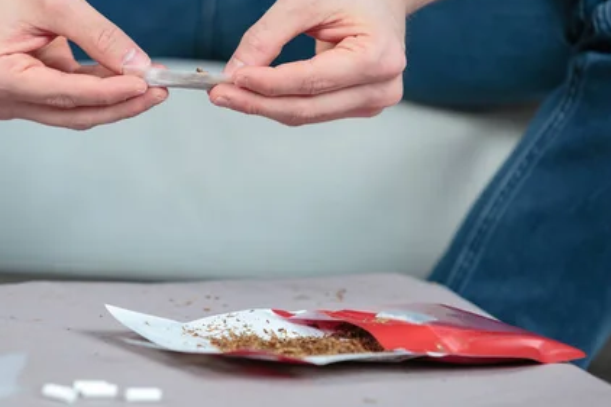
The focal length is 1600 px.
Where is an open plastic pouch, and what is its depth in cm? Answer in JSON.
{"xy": [349, 335], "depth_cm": 73.7}
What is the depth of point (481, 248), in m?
0.90
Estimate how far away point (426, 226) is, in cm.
99.2
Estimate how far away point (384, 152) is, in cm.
99.4
